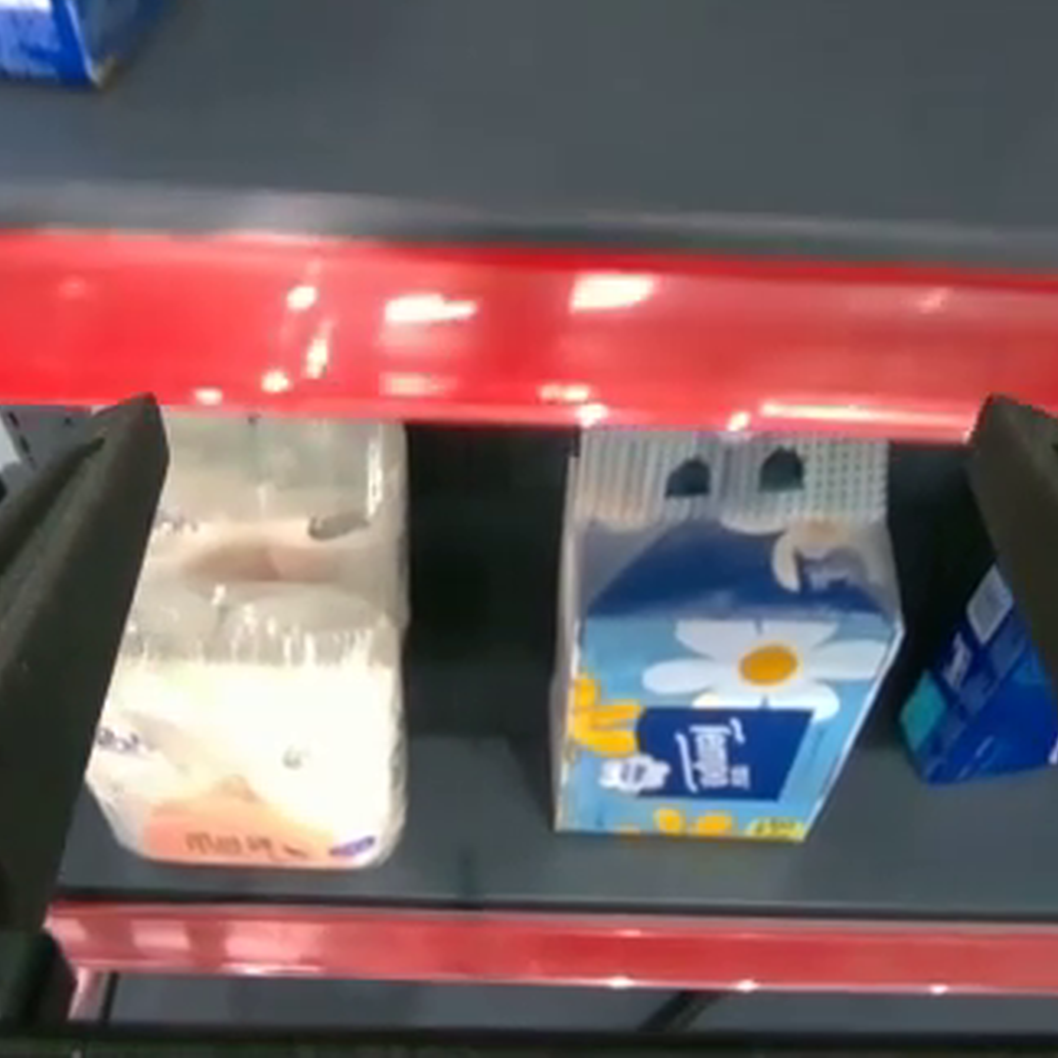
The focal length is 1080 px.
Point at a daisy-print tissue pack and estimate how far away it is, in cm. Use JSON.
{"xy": [733, 628], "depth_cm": 44.2}
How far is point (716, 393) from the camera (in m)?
0.24
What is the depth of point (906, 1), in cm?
32.9
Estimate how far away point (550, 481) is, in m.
0.73
